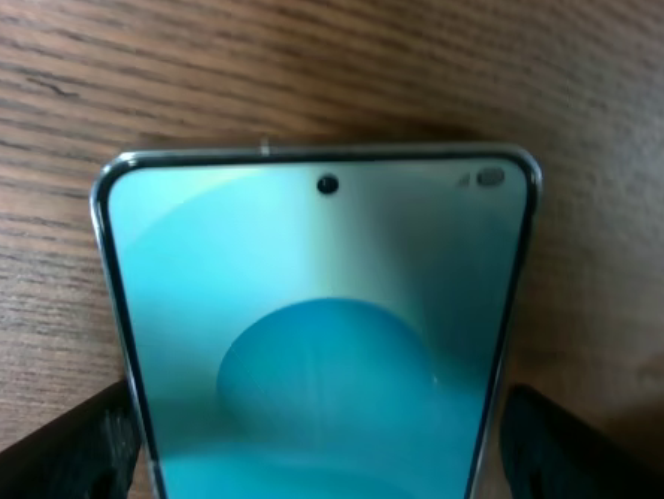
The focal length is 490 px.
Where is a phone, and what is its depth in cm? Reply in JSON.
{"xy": [312, 265], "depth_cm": 7.7}
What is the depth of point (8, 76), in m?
0.068
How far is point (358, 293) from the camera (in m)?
0.079
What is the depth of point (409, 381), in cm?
8.7
